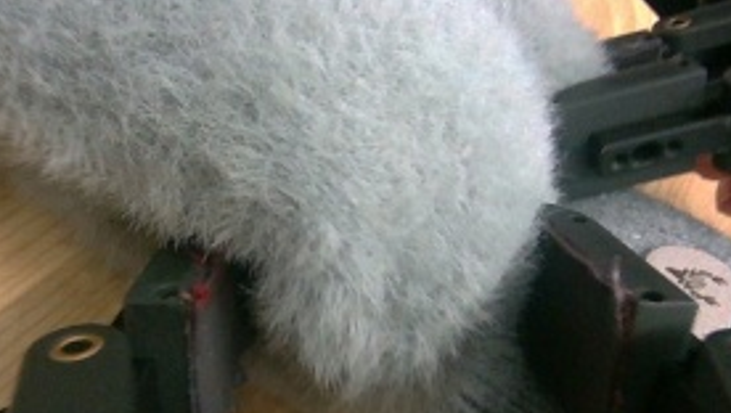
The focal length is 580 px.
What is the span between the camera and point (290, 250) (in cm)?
8.0

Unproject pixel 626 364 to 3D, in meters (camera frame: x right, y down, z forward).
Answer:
(0.031, 0.019, 0.071)

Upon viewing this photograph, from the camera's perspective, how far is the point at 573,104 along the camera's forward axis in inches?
4.26

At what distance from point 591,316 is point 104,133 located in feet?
0.24

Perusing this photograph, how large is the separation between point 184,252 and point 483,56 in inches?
2.26

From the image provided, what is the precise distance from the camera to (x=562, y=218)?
0.301 feet

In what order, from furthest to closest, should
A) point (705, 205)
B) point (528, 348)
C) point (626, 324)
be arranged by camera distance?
point (705, 205) → point (528, 348) → point (626, 324)

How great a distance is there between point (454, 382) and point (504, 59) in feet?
0.18

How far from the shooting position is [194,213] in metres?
0.08

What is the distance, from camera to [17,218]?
0.10 m

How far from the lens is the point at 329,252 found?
0.282 ft

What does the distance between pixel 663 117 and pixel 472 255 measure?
5.3 centimetres

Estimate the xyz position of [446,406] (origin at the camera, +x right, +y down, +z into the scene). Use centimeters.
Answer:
(1.4, 3.4, 9.7)

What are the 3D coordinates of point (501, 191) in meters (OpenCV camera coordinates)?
(0.022, -0.002, 0.097)

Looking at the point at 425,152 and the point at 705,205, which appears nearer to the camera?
the point at 425,152

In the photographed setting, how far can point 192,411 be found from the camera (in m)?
0.07

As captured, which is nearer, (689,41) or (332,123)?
(332,123)

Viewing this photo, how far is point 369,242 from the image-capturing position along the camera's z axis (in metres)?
0.09

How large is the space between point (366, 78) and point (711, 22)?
0.317 feet

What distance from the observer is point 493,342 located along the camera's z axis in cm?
8.9

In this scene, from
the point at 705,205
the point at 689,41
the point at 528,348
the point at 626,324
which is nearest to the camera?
the point at 626,324

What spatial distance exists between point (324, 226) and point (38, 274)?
5.6 centimetres

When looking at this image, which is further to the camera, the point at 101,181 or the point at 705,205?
the point at 705,205
